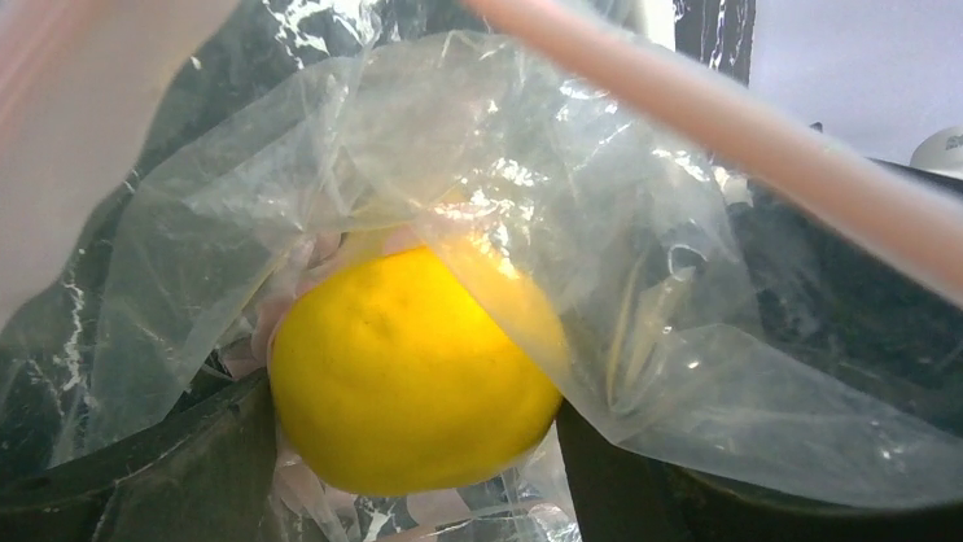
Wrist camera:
<question>Please find the distance between the yellow fake fruit at (415, 401) and the gripper's fingertips.</question>
<answer>37 mm</answer>
